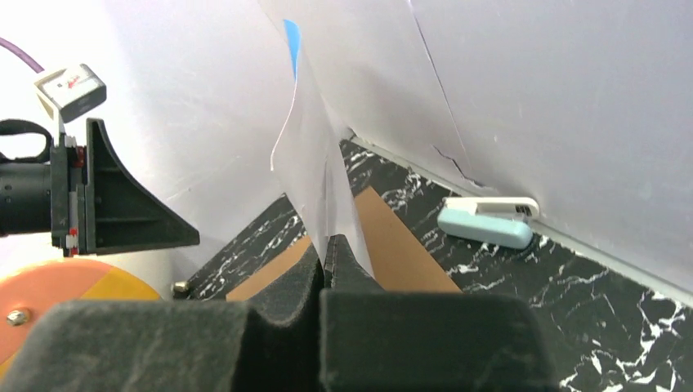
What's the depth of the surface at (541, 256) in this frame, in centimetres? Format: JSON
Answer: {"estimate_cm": 35.0}
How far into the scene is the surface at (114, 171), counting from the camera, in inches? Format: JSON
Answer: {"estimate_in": 10.5}
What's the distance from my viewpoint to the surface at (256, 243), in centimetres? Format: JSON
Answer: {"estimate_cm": 66.3}
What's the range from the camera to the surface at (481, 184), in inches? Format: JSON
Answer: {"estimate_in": 17.7}
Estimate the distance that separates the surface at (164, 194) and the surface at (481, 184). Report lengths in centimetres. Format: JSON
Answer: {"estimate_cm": 56.3}
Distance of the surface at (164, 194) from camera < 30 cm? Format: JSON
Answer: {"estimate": false}
